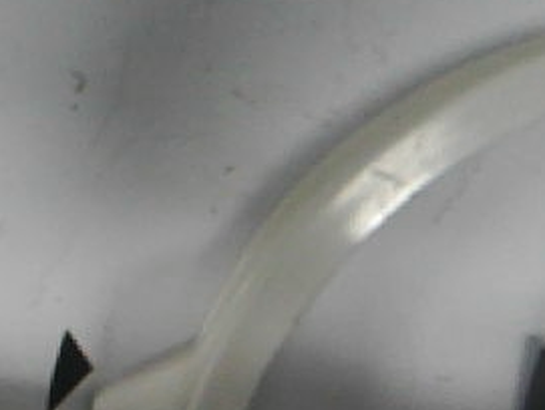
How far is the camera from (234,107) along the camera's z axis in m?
0.118

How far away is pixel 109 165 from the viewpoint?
0.387 ft

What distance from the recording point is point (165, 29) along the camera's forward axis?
116 millimetres

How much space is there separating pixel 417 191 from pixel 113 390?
0.044 m

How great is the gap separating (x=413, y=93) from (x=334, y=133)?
1.0 centimetres

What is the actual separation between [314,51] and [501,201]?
0.096 ft

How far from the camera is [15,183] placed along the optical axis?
11.7 centimetres

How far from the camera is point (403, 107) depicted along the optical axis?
117 millimetres

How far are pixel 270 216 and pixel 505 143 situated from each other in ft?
0.097

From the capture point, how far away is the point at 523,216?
0.123 m

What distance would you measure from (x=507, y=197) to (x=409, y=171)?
0.061 feet

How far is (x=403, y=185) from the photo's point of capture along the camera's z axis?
111 mm

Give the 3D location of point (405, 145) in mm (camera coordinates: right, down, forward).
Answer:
(14, -7, 110)

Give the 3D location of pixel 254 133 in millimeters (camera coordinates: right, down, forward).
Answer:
(-2, -9, 119)

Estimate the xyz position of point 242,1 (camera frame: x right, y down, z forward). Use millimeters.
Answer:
(-4, -24, 117)

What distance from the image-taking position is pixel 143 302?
12.1 centimetres

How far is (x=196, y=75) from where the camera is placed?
0.385ft
